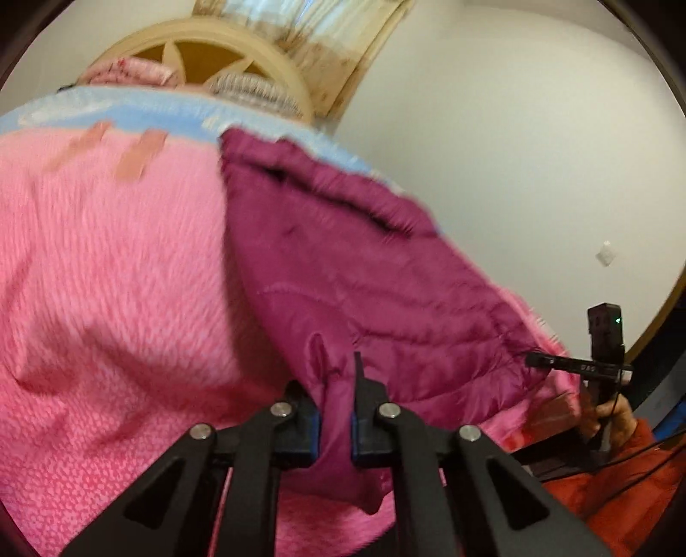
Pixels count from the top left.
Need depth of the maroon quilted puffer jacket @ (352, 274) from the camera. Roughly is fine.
0.23 m
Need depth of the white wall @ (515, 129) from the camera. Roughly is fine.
1.07 m
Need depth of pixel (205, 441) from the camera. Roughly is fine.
0.06 m
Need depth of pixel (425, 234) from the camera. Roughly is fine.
0.42 m
